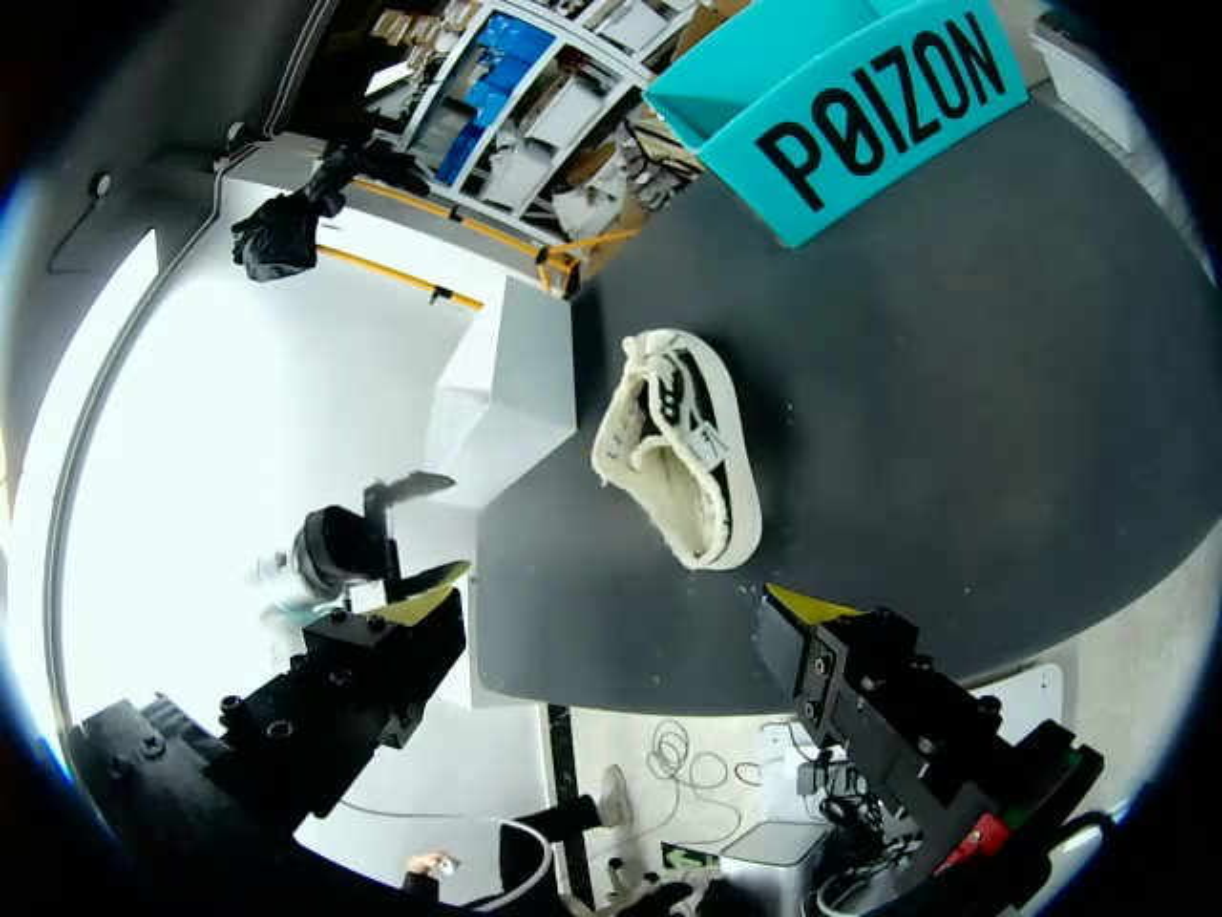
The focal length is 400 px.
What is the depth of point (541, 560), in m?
0.592
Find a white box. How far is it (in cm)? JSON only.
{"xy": [562, 123], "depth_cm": 154.9}
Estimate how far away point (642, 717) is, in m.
1.270
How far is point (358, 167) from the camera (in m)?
1.283
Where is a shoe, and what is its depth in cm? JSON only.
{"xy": [669, 440], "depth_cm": 30.8}
